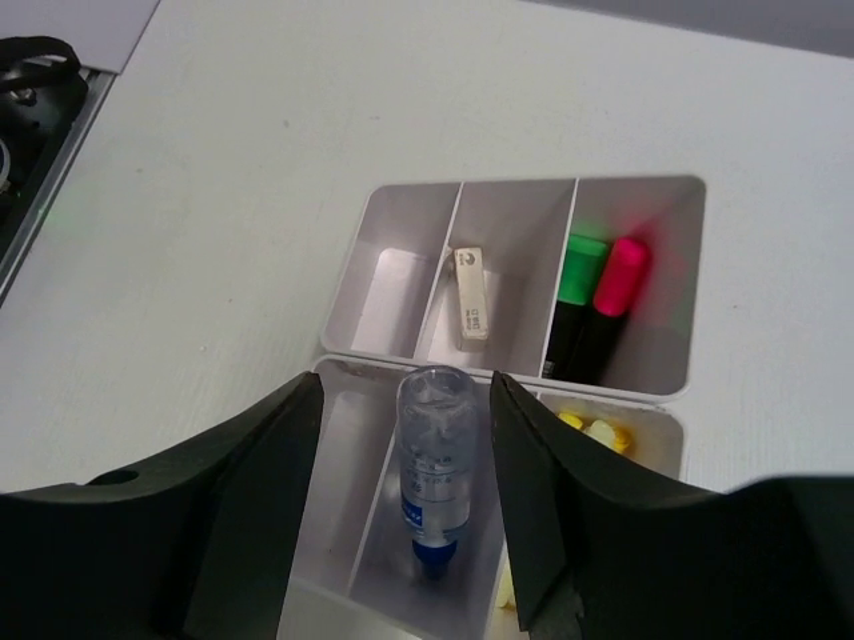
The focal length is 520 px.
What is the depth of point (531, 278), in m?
0.307
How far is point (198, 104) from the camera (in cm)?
37.4
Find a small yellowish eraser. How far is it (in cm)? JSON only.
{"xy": [467, 259], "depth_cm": 30.3}
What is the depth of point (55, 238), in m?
0.339
